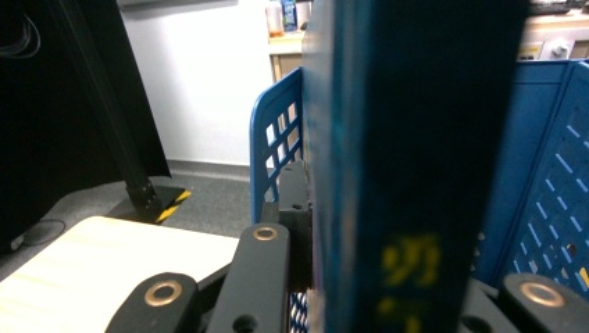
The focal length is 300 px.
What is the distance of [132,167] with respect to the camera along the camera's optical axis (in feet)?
4.799

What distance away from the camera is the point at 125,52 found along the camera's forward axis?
1265 mm

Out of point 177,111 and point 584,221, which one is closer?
point 584,221

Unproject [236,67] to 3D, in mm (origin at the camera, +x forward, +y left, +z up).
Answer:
(1406, 262, 468)

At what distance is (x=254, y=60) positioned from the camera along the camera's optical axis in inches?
53.66

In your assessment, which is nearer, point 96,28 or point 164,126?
point 96,28

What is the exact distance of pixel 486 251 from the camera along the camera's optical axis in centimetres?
25.0

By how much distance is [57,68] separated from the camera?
1228 mm

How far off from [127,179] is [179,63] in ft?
2.096

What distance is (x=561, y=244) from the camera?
165mm

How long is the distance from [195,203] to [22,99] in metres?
0.824

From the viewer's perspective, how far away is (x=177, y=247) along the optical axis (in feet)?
1.519

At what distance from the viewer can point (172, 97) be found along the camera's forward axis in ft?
5.265

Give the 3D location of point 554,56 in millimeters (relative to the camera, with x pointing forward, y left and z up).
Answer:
(1035, -908, 385)

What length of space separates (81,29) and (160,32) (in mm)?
345

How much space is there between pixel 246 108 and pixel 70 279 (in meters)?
1.179

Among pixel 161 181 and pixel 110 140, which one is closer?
pixel 110 140
